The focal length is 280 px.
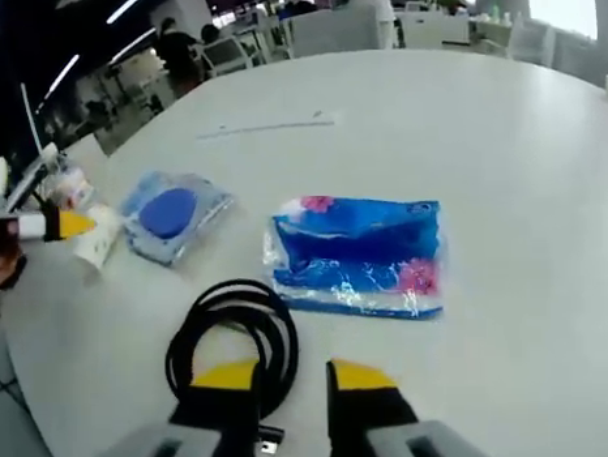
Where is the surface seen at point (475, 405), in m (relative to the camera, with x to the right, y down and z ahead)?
(0.108, 0.106, 0.117)

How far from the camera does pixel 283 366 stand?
0.168m

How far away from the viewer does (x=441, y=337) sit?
0.513ft

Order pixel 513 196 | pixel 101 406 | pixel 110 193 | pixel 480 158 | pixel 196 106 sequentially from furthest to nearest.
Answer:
pixel 196 106 → pixel 110 193 → pixel 480 158 → pixel 513 196 → pixel 101 406

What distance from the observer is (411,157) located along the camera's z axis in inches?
11.64

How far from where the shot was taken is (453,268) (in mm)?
189

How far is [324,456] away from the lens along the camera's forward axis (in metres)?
0.121

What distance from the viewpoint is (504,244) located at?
0.188m

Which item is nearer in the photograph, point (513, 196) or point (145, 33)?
point (513, 196)

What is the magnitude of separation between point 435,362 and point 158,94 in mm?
4779

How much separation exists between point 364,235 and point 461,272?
83 mm

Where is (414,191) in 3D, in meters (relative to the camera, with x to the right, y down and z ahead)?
(0.110, -0.038, 0.257)

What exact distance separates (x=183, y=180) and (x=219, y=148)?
0.110 m

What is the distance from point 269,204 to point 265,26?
12.984 feet

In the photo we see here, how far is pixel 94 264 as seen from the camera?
0.274 m

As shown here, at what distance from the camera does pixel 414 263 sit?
0.629 feet

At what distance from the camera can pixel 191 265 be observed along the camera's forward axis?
0.856ft

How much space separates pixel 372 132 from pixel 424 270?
23.4 centimetres

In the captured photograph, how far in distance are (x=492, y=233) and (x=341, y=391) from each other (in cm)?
19.7

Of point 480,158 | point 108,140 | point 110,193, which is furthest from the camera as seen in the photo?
point 108,140

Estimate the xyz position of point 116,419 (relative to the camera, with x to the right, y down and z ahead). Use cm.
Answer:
(-16.2, 16.6, 15.2)

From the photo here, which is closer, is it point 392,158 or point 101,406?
point 101,406

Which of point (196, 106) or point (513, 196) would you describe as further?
point (196, 106)
